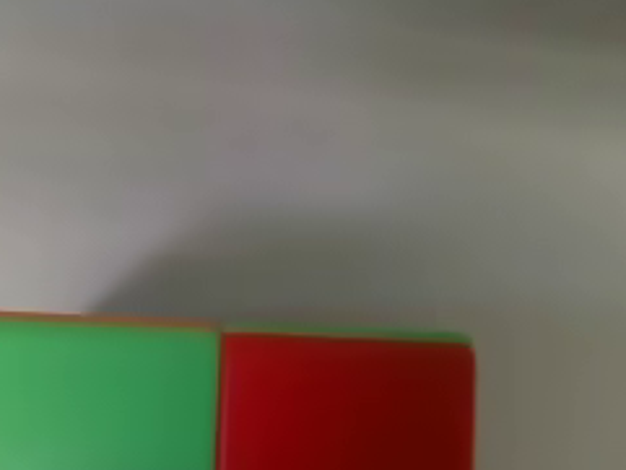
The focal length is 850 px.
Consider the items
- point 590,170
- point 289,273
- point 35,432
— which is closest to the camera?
point 35,432

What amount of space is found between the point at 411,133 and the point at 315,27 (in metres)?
0.03

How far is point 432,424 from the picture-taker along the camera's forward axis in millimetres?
82

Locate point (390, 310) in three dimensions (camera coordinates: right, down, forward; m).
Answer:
(0.014, 0.014, 0.155)

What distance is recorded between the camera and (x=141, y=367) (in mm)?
79

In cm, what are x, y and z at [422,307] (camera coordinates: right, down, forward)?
(1.9, 1.3, 15.7)

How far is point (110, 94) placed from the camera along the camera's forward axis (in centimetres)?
15.7

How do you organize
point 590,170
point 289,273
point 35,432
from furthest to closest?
point 590,170 → point 289,273 → point 35,432

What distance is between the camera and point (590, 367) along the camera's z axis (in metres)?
0.16

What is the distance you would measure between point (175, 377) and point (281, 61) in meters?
0.10

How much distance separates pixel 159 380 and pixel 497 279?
9.7 cm

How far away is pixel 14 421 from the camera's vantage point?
3.00 inches

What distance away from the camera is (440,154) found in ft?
0.55

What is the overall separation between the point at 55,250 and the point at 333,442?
81 mm

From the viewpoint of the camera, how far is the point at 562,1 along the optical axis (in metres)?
0.19

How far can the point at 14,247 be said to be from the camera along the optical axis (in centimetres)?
14.2

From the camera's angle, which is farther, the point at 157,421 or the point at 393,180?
the point at 393,180

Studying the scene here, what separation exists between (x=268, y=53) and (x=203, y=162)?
2.6cm

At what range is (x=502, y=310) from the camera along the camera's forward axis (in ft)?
0.53

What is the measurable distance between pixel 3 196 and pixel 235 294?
0.04 metres

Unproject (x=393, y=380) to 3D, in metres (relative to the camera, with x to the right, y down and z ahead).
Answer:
(0.008, 0.014, 0.083)

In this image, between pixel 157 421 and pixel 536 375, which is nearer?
pixel 157 421

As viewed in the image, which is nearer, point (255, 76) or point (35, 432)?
point (35, 432)
